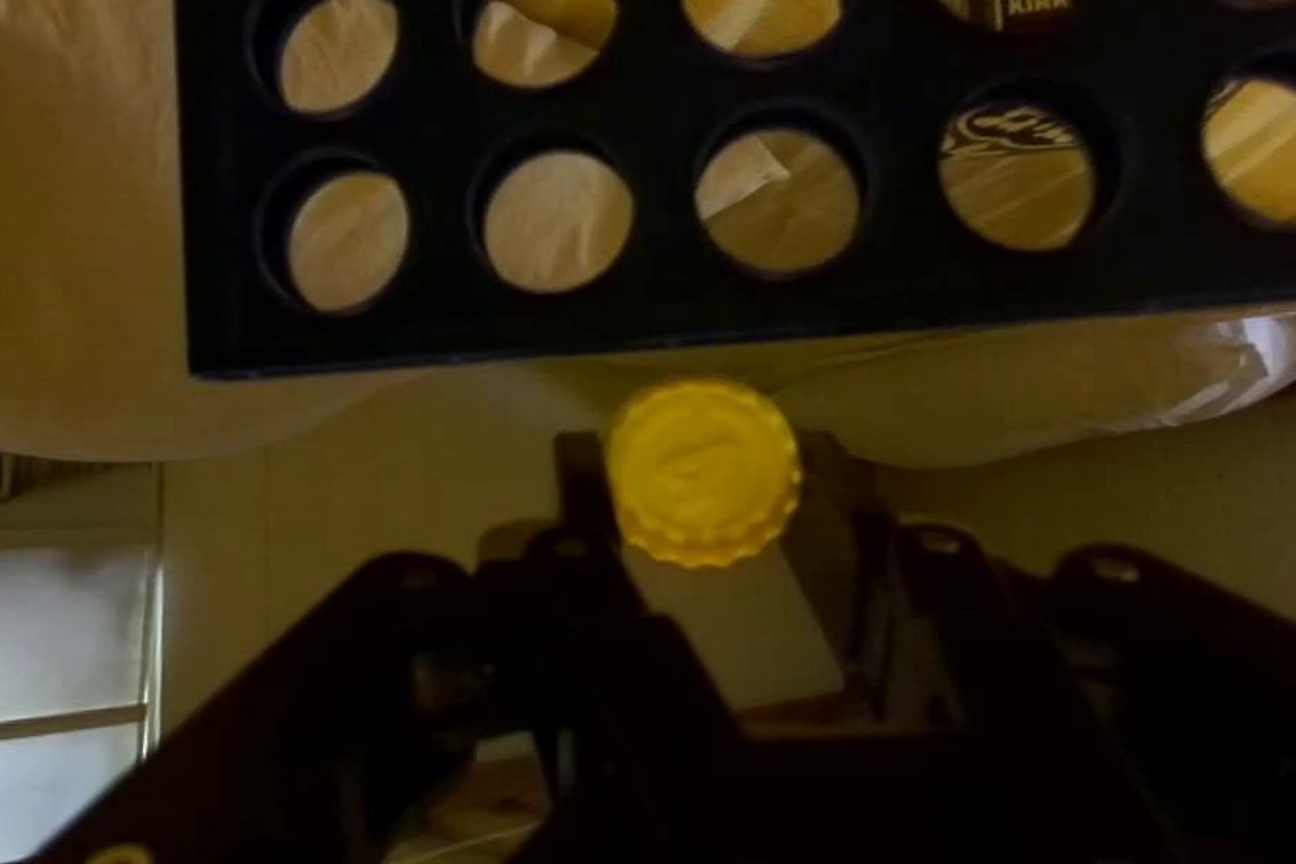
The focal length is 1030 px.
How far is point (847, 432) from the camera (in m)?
1.472
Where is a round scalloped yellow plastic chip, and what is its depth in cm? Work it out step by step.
Position in the image: (707, 473)
Endpoints: (609, 474), (801, 474)
Apparent span = 801 - 609 = 192 px
Real span ≈ 2.9 cm
Depth = focal length * real span / apparent span = 1030 * 2.9 / 192 = 15.6 cm
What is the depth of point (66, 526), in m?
1.236
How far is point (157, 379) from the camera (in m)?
0.526
